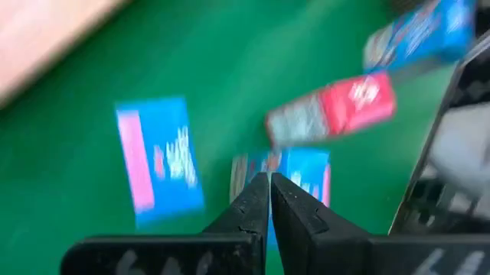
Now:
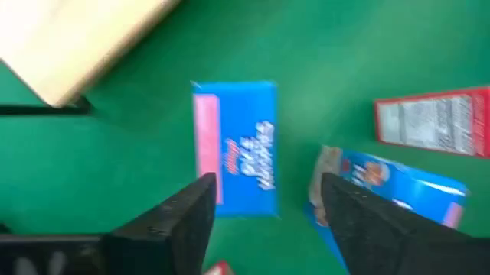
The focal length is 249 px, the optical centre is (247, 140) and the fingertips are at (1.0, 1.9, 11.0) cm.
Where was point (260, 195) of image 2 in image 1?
[187, 190]
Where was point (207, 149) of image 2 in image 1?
[134, 157]
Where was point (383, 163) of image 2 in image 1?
[279, 152]
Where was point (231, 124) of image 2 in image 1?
[154, 134]
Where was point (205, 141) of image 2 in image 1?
[132, 151]
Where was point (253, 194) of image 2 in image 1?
[181, 190]
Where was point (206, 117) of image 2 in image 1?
[131, 131]
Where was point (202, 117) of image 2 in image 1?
[127, 132]
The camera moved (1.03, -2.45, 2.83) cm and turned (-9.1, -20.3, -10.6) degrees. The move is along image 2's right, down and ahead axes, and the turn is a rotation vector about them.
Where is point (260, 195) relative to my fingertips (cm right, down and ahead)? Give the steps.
Match in image 1: (187, 190)
Lens distortion: small
With the camera's turn undone = (187, 190) rotated by (9.1, 20.3, 10.6) degrees = (272, 146)
Parallax in y = 146 - 195 = -49 px
Pixels from centre = 146 - 140 = 6 px
Depth = (focal length * move down - pixels from centre * move ahead) / parallax = (249 * (-2.45) - 6 * 2.83) / (-49) = (-610.05 - 16.98) / (-49) = -627.03 / (-49) = 12.8 cm
Right of the camera = (x - centre x) * depth / focal length = (260 - 247) * 12.8 / 249 = 0.7 cm
Down from the camera = (y - centre y) * depth / focal length = (195 - 140) * 12.8 / 249 = 2.8 cm
Offset = (right, down, depth) - fingertips = (0.7, 2.8, 12.8) - (1.0, 1.9, 11.0) = (-0.3, 0.9, 1.8) cm
Between the fingers? maybe
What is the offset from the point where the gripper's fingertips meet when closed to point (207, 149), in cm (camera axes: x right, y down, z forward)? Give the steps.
Match in image 1: (134, 157)
Lens distortion: small
With the camera's turn undone = (134, 157) rotated by (9.1, 20.3, 10.6) degrees = (231, 106)
Parallax in y = 106 - 149 = -43 px
Pixels from centre = 106 - 140 = -34 px
Depth = (focal length * move down - pixels from centre * move ahead) / parallax = (249 * (-2.45) - (-34) * 2.83) / (-43) = (-610.05 - (-96.22)) / (-43) = -513.83 / (-43) = 11.9 cm
Right of the camera = (x - centre x) * depth / focal length = (207 - 247) * 11.9 / 249 = -1.9 cm
Down from the camera = (y - centre y) * depth / focal length = (149 - 140) * 11.9 / 249 = 0.4 cm
Offset = (right, down, depth) - fingertips = (-1.9, 0.4, 11.9) - (1.0, 1.9, 11.0) = (-2.9, -1.5, 0.9) cm
Between the fingers? maybe
